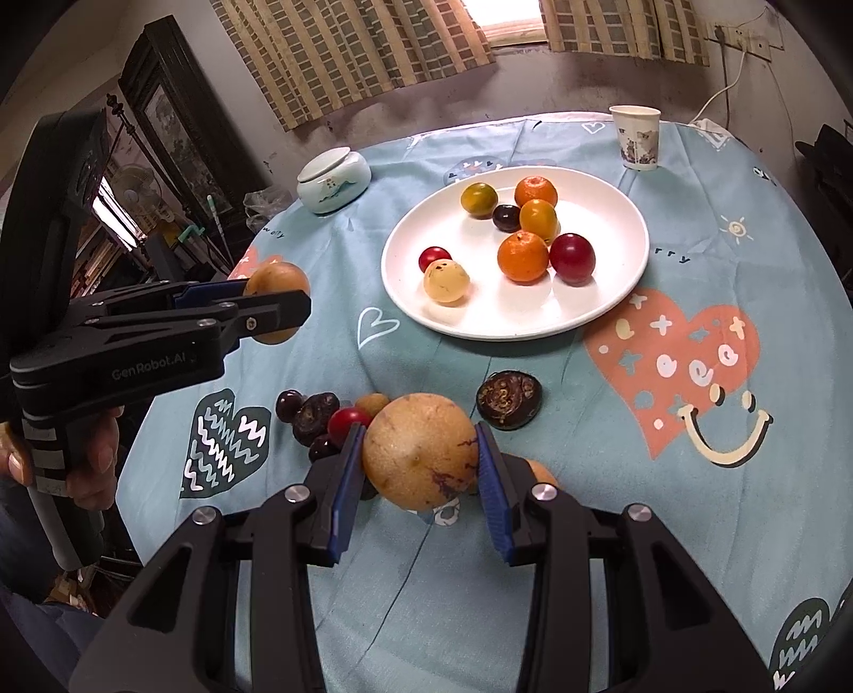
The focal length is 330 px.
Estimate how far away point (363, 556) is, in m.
0.188
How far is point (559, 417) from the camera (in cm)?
20.0
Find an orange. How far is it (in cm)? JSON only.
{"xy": [522, 254], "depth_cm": 24.7}
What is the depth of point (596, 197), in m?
0.280
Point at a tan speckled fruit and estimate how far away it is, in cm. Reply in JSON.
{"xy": [419, 453], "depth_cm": 9.5}
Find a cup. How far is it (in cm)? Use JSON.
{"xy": [638, 123], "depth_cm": 26.2}
